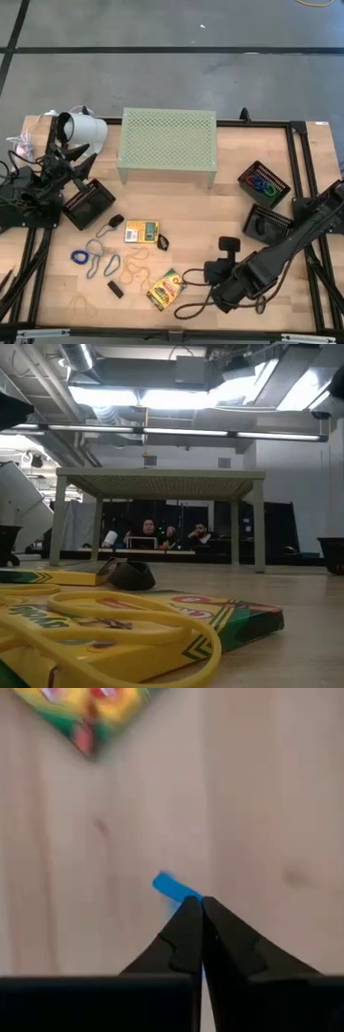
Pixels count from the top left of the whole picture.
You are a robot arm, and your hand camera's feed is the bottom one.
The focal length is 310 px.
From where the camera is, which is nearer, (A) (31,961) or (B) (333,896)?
(A) (31,961)

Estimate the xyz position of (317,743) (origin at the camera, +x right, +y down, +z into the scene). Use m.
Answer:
(0.095, -0.075, 0.200)

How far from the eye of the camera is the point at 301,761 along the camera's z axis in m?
0.198

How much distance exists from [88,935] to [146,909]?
0.119 feet

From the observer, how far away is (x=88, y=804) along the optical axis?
7.00 inches

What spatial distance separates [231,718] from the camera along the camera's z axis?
7.51 inches

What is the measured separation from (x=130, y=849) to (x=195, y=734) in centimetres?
8.0

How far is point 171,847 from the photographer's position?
0.185m

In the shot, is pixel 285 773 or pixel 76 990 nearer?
pixel 76 990

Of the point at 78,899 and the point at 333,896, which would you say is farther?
the point at 333,896

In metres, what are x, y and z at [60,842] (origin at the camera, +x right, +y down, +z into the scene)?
(-0.063, -0.010, 0.176)

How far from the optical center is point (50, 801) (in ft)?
0.573

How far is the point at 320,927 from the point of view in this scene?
199mm

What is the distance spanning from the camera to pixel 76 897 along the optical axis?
0.177 m

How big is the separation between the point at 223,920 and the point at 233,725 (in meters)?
0.148

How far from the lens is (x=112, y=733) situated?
0.585 feet

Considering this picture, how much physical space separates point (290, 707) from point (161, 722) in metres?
0.085

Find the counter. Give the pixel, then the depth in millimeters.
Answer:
[328,801], 201 millimeters
